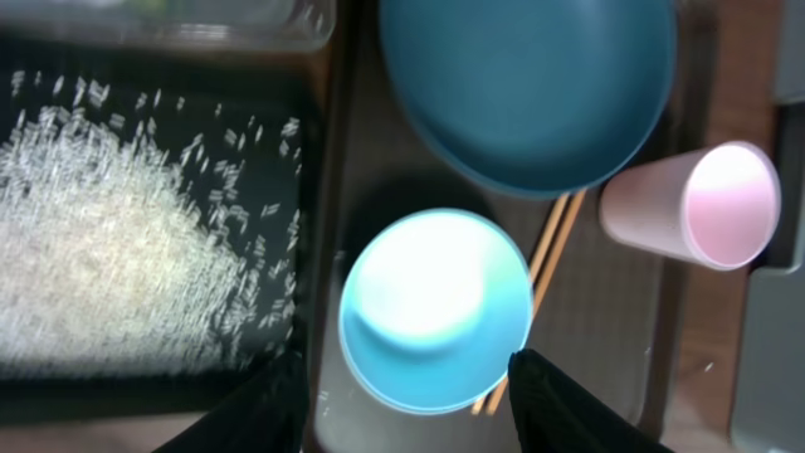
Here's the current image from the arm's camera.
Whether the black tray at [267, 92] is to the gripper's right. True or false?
false

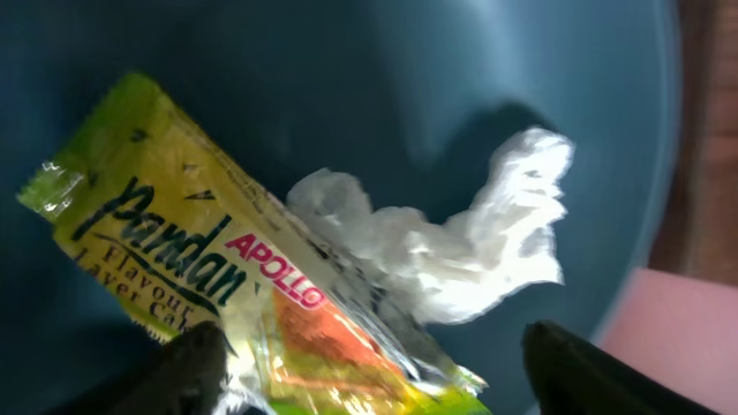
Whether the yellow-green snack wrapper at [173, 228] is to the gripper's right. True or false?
false

